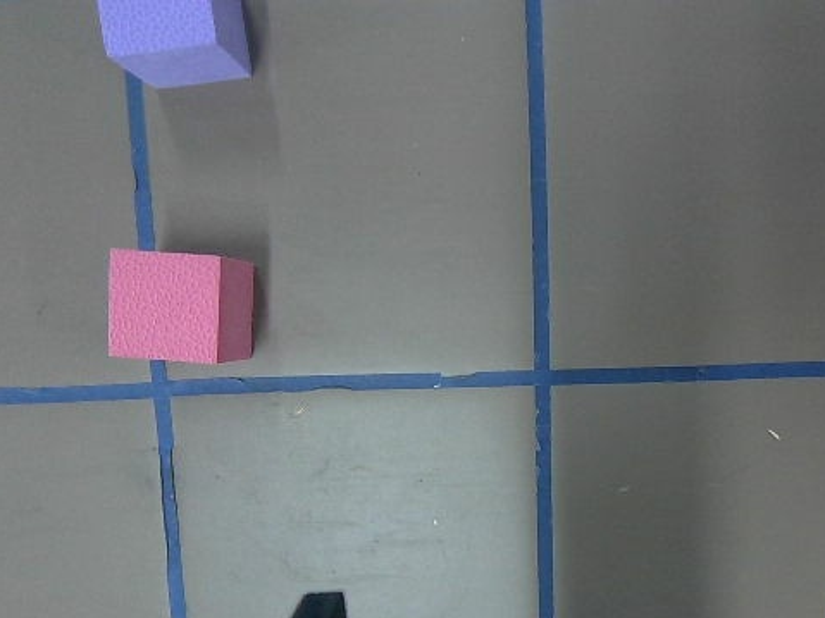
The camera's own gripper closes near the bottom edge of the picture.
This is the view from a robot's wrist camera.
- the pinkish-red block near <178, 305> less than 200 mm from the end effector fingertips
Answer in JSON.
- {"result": false}
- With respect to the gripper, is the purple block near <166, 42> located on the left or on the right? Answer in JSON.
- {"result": "left"}
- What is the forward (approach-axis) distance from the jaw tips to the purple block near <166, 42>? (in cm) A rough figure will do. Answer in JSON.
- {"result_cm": 30}
